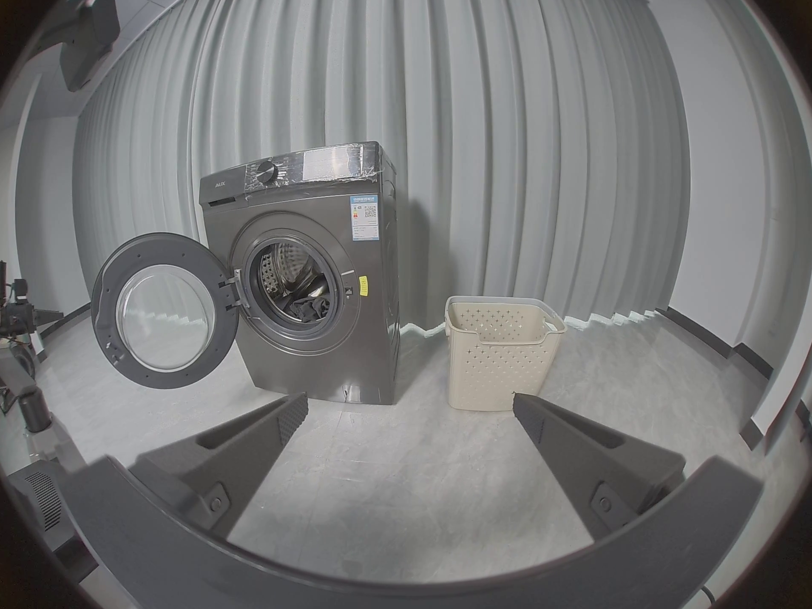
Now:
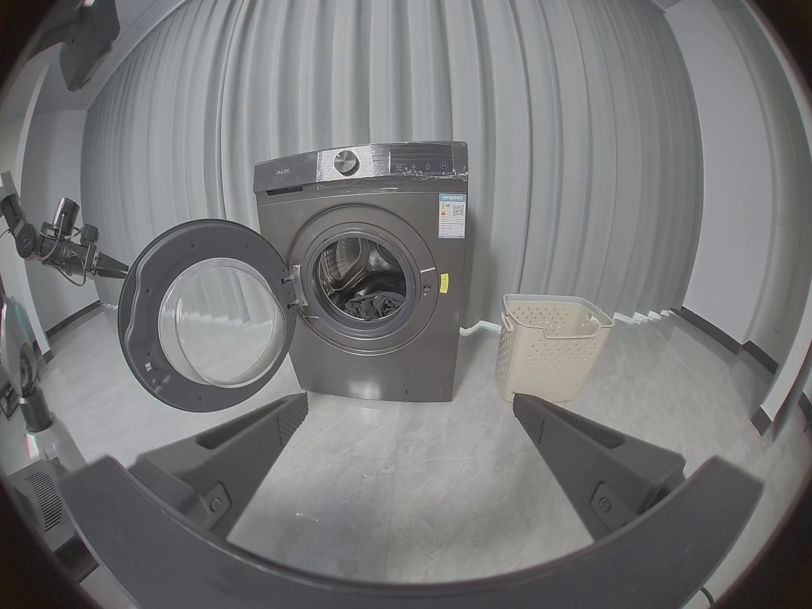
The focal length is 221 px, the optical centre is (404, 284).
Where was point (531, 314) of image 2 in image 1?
[482, 317]
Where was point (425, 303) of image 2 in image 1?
[349, 305]
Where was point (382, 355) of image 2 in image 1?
[318, 356]
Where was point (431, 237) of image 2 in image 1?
[346, 240]
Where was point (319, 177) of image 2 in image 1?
[246, 188]
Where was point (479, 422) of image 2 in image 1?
[418, 427]
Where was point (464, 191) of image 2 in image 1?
[375, 192]
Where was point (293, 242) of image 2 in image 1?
[232, 248]
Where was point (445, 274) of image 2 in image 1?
[363, 277]
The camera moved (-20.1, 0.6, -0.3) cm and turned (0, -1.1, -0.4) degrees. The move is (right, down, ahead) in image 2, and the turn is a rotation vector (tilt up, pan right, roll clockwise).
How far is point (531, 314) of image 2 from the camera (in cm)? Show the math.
Match in image 1: (482, 317)
Lens distortion: too large to triangulate
Depth by eye ≈ 82.4 cm
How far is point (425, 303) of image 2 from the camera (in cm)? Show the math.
Match in image 1: (349, 305)
Lens distortion: small
Corrected for the turn = (349, 305) rotated by (0, 1.1, 0.4) degrees = (353, 305)
Disparity in x = 353 - 425 = -72 px
Pixels from centre = 353 - 404 = -51 px
Depth = (focal length × move right - pixels from centre × move ahead) / disparity = (221 × (-20.1) - (-51) × (-0.3)) / (-72) = (-4442.1 - 15.3) / (-72) = -4457.4 / (-72) = 61.9 cm
